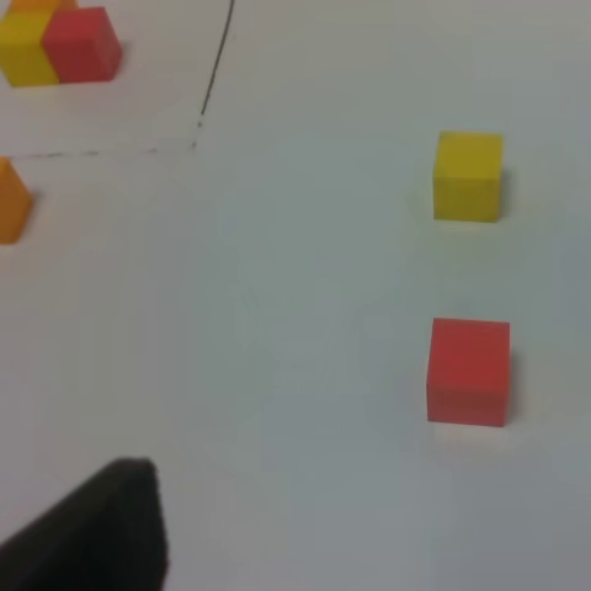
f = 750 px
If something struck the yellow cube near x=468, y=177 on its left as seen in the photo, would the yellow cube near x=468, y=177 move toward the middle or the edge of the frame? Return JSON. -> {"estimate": "the edge"}
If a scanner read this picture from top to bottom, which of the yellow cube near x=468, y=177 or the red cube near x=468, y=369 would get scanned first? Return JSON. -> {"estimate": "the yellow cube"}
